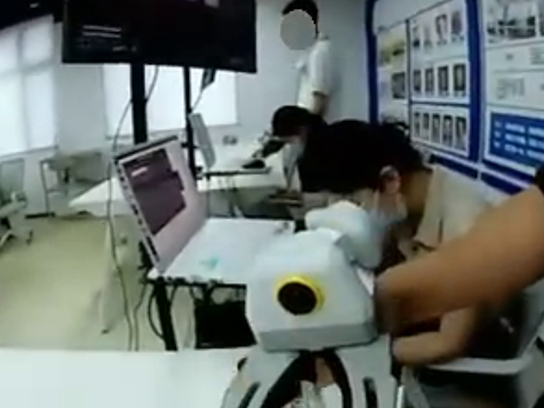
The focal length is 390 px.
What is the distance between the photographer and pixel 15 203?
3658 millimetres

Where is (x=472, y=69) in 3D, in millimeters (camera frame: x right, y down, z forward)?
(1175, -835, 2040)

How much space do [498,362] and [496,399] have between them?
0.642 feet

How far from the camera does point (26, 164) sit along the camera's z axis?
4194 mm

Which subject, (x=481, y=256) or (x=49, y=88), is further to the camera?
(x=49, y=88)

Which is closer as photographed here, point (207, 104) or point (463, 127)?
point (463, 127)

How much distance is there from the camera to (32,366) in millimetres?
593

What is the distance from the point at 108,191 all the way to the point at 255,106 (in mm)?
2595

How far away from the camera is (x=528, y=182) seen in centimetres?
161.9

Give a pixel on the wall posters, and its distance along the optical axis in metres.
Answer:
(520,6), 1.461 metres

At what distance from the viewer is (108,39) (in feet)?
1.784

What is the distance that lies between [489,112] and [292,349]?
2165 millimetres

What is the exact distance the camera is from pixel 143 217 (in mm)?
715

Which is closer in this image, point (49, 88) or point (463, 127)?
point (463, 127)

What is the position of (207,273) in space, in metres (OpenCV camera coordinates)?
(-0.122, 0.128, 0.717)

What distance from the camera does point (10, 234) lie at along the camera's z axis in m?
3.628

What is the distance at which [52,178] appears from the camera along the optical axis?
4270mm

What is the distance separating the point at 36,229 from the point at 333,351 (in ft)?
15.983
